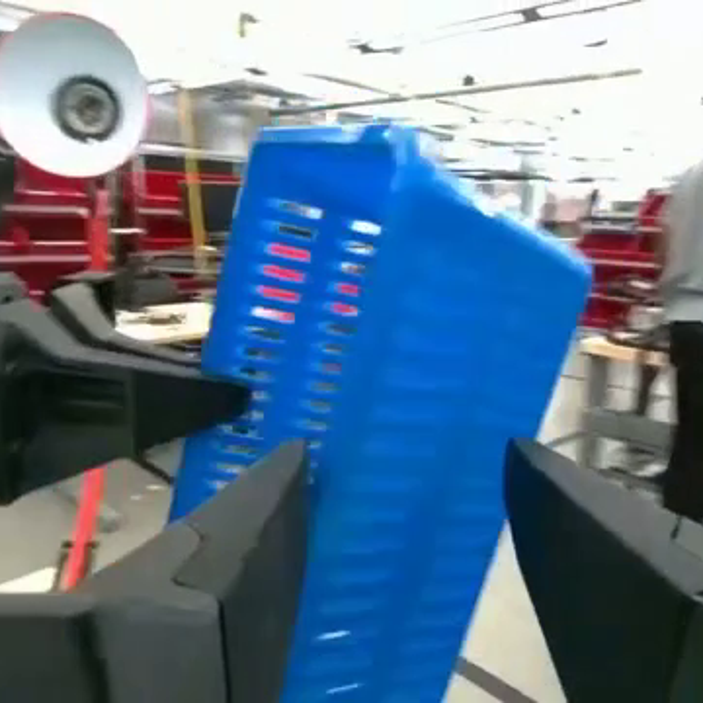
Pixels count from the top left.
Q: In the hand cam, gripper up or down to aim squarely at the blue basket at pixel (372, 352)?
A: up
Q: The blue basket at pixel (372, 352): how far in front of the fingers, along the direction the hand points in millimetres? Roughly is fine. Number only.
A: 14
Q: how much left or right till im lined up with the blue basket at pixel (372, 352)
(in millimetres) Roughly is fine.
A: left 5
